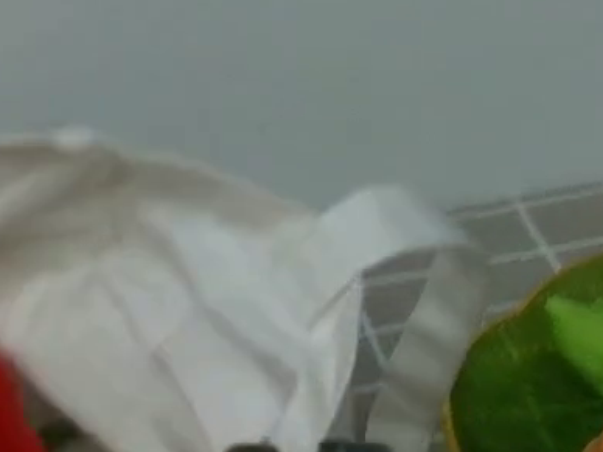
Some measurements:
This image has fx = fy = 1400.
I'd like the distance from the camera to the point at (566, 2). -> Approximately 659 mm.
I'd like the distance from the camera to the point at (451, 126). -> Approximately 683 mm.
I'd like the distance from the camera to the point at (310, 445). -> Approximately 372 mm.
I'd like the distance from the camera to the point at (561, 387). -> Approximately 558 mm.
